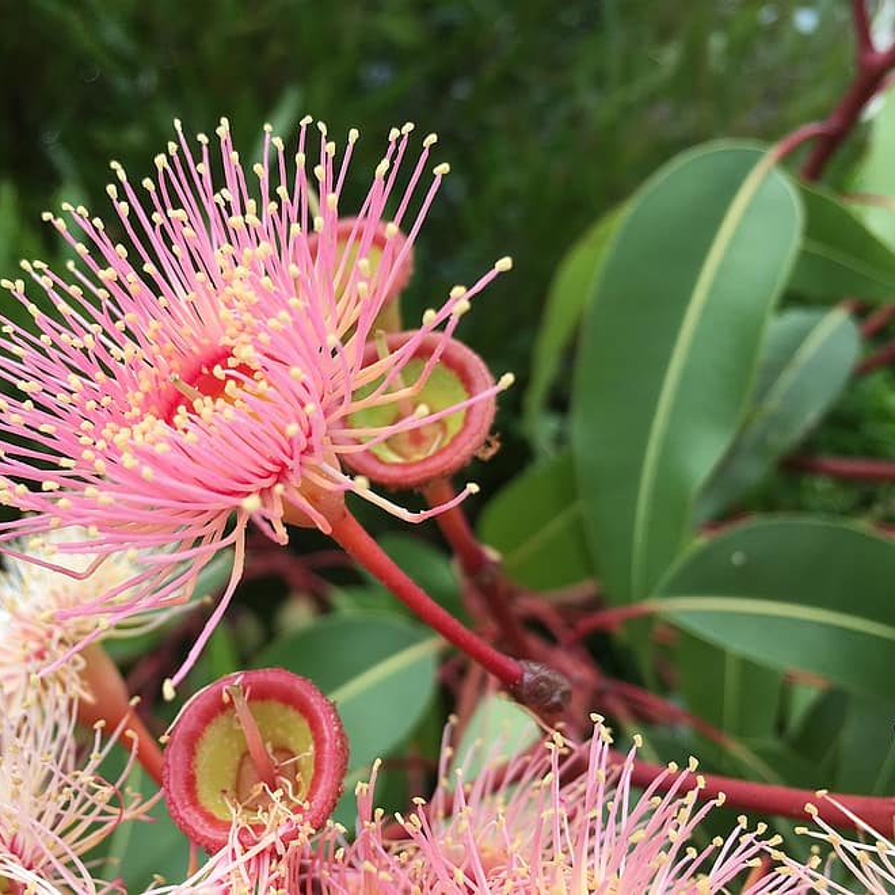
how wide would u say the flower cap at (254, 760) is
1.6 centimeters
